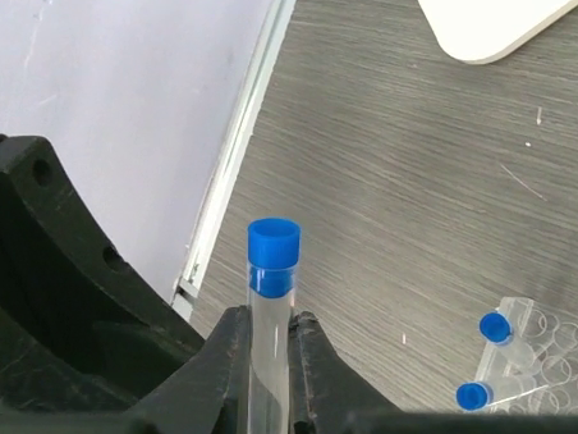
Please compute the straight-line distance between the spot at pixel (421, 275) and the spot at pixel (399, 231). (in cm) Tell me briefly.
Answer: 3.6 cm or so.
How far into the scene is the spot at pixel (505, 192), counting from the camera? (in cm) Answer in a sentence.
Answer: I'd estimate 34.7 cm.
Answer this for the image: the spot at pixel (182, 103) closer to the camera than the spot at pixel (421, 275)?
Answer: no
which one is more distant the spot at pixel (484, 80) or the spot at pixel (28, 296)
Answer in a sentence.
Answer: The spot at pixel (484, 80) is the farther one.
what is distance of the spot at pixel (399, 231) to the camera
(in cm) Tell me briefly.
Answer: Roughly 39.5 cm from the viewpoint.
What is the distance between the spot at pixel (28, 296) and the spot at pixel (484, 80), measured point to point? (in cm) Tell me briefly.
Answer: roughly 31.1 cm
